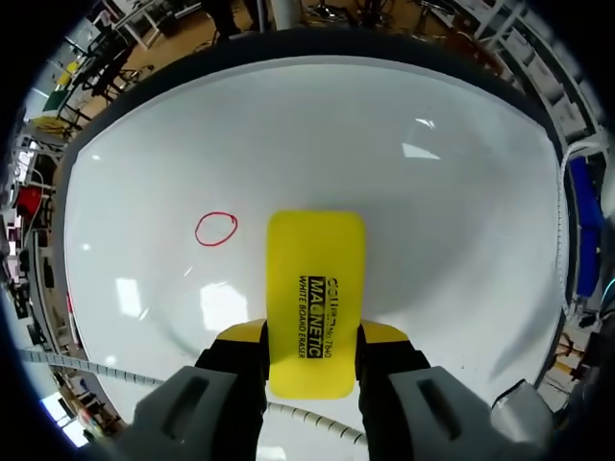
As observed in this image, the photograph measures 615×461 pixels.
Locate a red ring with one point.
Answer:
(213, 230)

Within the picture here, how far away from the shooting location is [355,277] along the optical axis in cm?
9.1

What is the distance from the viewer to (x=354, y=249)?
0.09m

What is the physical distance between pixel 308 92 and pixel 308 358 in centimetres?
18.1

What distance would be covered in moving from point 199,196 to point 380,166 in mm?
134

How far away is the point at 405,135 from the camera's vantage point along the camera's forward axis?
0.13 m

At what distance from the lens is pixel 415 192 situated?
0.427 feet

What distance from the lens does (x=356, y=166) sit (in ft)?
0.43

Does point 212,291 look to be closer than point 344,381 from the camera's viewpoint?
No

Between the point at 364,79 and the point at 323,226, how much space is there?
0.470 ft

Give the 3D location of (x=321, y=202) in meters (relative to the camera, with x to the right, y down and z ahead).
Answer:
(0.006, -0.022, 0.132)

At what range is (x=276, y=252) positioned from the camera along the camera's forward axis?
9.0cm

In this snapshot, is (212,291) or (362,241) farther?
(212,291)

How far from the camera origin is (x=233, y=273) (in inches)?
5.19

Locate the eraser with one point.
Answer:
(316, 279)

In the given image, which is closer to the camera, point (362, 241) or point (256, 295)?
point (362, 241)

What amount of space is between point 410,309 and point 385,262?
0.139 feet

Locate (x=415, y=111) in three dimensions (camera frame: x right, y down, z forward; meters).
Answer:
(0.087, -0.104, 0.132)

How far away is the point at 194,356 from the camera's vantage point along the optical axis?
0.13m
